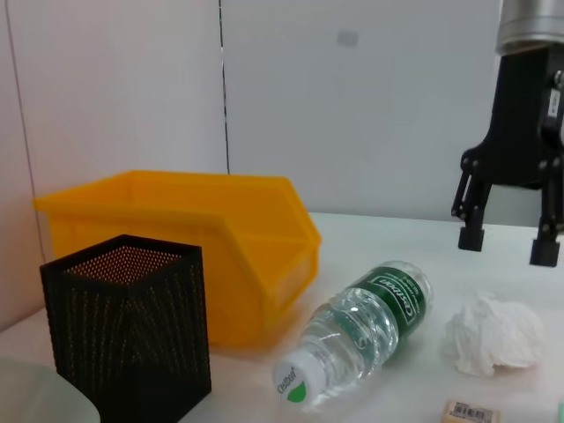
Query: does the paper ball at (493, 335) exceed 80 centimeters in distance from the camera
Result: No.
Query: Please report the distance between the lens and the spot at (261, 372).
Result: 40.7 centimeters.
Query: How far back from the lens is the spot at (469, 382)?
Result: 38.8 centimeters.
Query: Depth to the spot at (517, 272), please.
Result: 58.3 centimeters.
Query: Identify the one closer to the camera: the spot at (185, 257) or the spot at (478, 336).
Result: The spot at (185, 257).
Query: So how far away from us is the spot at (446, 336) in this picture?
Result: 42.2 centimeters.
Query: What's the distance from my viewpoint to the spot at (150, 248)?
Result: 37.3 centimeters.
